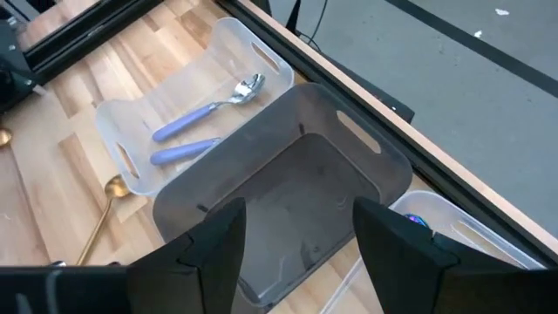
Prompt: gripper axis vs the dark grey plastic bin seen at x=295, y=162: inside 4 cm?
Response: No

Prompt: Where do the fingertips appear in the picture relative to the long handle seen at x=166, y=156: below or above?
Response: Below

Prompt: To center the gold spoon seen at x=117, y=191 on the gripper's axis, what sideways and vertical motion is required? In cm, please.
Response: Left 21.2 cm, then down 10.8 cm

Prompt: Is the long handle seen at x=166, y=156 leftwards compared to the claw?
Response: Yes

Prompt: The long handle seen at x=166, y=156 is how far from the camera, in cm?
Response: 35.3 cm

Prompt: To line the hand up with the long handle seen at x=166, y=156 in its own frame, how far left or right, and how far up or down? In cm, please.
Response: Left 14.9 cm, then down 6.7 cm

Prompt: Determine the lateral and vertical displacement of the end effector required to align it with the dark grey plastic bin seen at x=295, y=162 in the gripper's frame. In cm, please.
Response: Right 1.0 cm, then down 6.5 cm

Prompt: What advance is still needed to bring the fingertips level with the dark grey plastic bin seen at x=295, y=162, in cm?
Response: 20.9 cm

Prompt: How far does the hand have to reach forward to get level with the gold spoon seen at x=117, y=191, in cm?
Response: 22.1 cm

